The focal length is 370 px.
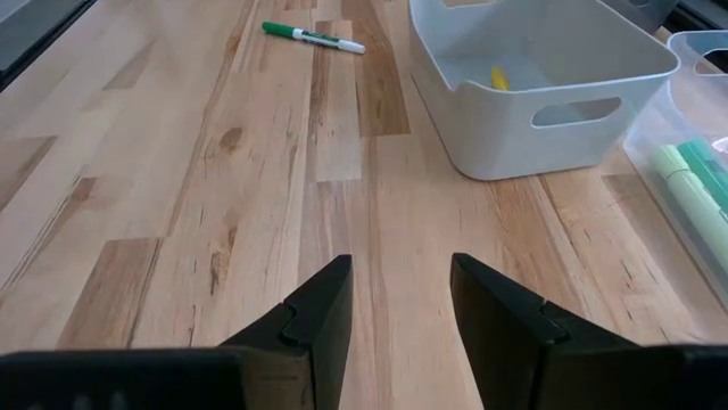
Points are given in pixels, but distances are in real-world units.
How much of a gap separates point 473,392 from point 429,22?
12.90 inches

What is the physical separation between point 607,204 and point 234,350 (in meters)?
0.285

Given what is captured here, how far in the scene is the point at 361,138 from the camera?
30.9 centimetres

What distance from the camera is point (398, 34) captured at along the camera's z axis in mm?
429

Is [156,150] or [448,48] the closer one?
[156,150]

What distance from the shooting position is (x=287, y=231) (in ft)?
0.813

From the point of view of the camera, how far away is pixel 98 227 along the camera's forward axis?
254 millimetres

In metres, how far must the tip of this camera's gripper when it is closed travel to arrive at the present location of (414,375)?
0.103

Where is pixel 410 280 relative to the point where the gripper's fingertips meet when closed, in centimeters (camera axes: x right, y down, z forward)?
(1.3, 2.7, 11.2)

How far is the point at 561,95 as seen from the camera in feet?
0.698

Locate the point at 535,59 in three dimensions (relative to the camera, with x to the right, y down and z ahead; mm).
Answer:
(163, -146, 364)

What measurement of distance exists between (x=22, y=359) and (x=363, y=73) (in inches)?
14.69

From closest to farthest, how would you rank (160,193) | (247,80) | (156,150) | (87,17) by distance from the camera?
(160,193) < (156,150) < (247,80) < (87,17)

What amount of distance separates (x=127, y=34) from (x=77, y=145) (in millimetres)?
215

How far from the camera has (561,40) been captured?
32.6 centimetres

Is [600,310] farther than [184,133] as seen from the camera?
No

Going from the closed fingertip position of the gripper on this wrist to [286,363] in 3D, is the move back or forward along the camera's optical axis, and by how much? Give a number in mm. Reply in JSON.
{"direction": "back", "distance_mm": 60}

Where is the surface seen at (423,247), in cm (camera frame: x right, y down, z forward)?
(3.4, 2.7, 23.7)

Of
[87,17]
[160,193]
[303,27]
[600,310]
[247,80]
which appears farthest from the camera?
[87,17]

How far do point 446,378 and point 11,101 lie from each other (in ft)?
1.540

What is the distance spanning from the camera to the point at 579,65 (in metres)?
0.306

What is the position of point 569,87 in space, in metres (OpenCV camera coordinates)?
(0.115, -0.069, 0.211)

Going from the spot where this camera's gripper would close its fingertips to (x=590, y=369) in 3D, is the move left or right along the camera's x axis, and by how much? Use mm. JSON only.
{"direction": "right", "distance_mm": 18}

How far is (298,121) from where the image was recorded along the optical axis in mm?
326

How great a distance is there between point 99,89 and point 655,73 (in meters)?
0.484

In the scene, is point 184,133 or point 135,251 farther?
point 184,133

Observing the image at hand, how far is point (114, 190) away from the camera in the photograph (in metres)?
0.277
